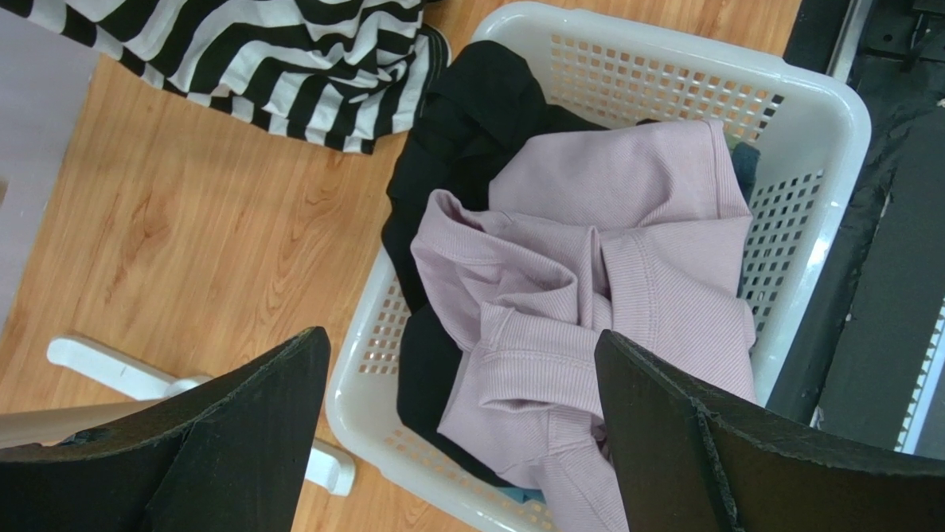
If someone looks at this photo as it is, which side, left or right, should they search for the white basket at (833, 119)? Answer: Right
If the white basket at (833, 119) is the target, which direction of camera turn would worsen the aim, right or left? Answer: Left
